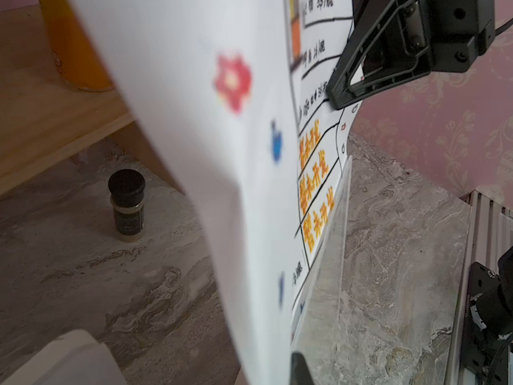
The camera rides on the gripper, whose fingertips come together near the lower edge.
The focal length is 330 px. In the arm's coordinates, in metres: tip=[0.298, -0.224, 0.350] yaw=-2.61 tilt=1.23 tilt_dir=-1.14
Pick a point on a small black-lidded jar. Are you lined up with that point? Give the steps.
Small black-lidded jar: pixel (126, 206)
Going straight down, the gripper lands at: (285, 368)
Gap right in the picture ≈ -0.136 m
Gap up in the picture ≈ 0.231 m
Picture right, in the arm's axes = (cos(yaw), sin(yaw)) = (cos(-2.61), sin(-2.61)) = (-0.862, -0.507)
Picture up, in the arm's axes = (-sin(yaw), cos(yaw)) = (0.507, -0.862)
Move = gap right × picture right + gap up × picture up = -0.136 × (-0.862, -0.507) + 0.231 × (0.507, -0.862) = (0.234, -0.130) m
New position = tip + move = (0.298, -0.224) + (0.234, -0.130) = (0.532, -0.354) m
Distance to move = √(0.234² + (-0.130)²) = 0.268 m
Lined up (within 0.02 m)? 0.268 ≥ 0.02, so no
